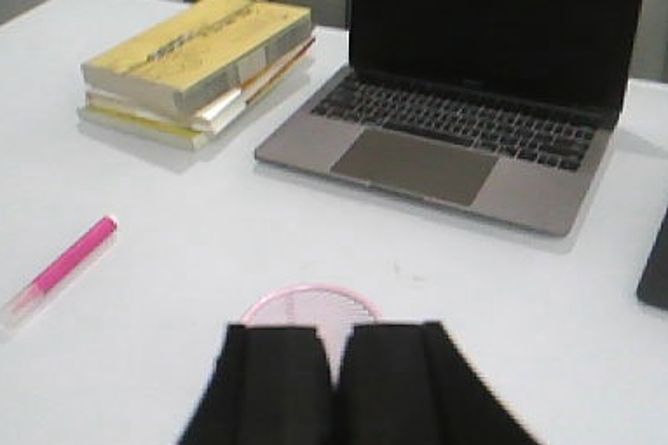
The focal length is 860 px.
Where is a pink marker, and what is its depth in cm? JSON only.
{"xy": [14, 314], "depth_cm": 66.4}
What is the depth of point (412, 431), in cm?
9.3
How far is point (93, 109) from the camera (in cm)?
89.8
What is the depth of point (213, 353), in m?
0.624
